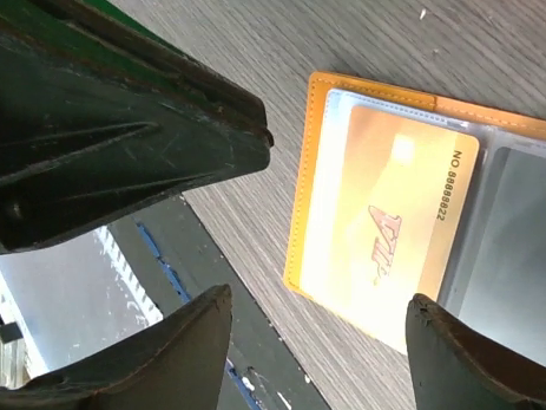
- If the camera pans left, will the pale yellow credit card @ (389,190) drift toward the middle of the frame?
- no
- If we cropped this photo down to only its left half, would the pale yellow credit card @ (389,190) still be in it?
- no
